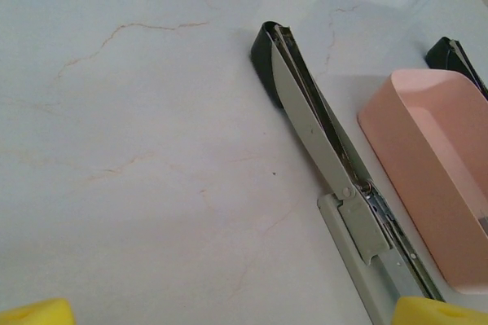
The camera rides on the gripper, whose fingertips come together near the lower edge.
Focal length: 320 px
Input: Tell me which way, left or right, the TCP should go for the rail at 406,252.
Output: Right
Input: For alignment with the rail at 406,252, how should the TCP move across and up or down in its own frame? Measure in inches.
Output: 4.0 inches right, 1.5 inches down
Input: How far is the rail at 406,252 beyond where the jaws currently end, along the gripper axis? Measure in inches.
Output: 3.2 inches
